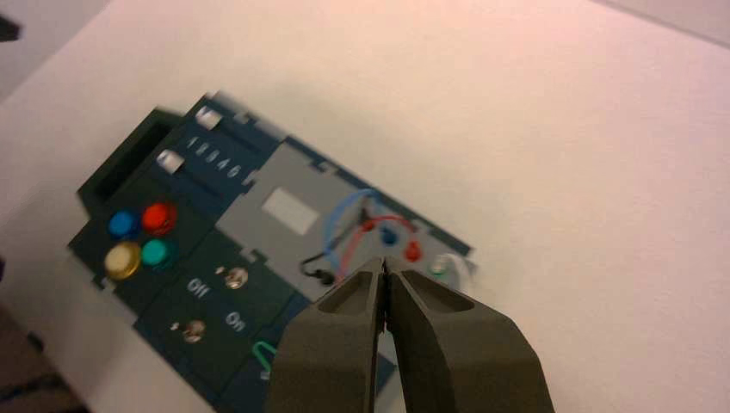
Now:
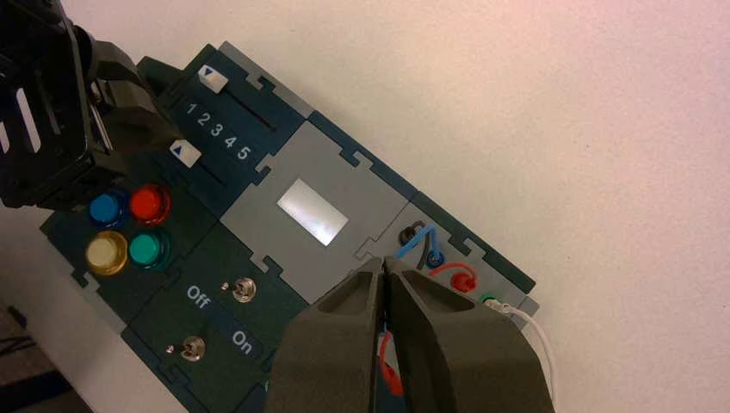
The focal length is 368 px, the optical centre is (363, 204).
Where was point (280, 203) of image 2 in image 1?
[264, 207]
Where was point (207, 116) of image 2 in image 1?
[203, 147]
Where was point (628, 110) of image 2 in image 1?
[547, 121]
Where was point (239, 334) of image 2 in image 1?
[233, 314]
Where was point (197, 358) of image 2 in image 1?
[197, 339]
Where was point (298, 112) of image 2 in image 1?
[275, 137]
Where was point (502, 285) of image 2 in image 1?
[445, 252]
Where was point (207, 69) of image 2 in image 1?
[203, 112]
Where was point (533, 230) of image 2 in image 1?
[481, 222]
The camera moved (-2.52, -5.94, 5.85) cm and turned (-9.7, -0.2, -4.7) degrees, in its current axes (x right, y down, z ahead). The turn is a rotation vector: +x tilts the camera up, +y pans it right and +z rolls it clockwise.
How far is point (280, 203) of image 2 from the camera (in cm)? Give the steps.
Same point in image 1: (264, 207)
Lens distortion: small
With the camera's turn undone = (264, 207) rotated by (9.7, 0.2, 4.7) degrees = (267, 136)
Shift in y = 136 - 203 = -67 px
Pixels from centre = 136 - 204 = -68 px
Depth = (focal length × move down - pixels from centre × move ahead) / shift = (368 × (-5.94) - (-68) × 5.85) / (-67) = (-2185.92 - (-397.8)) / (-67) = -1788.12 / (-67) = 26.7 cm
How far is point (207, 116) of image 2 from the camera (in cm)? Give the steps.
Same point in image 1: (203, 147)
Lens distortion: small
With the camera's turn undone = (203, 147) rotated by (9.7, 0.2, 4.7) degrees = (205, 67)
Shift in y = 67 - 116 = -49 px
Pixels from centre = 67 - 204 = -137 px
Depth = (focal length × move down - pixels from centre × move ahead) / shift = (368 × (-5.94) - (-137) × 5.85) / (-49) = (-2185.92 - (-801.45)) / (-49) = -1384.47 / (-49) = 28.3 cm
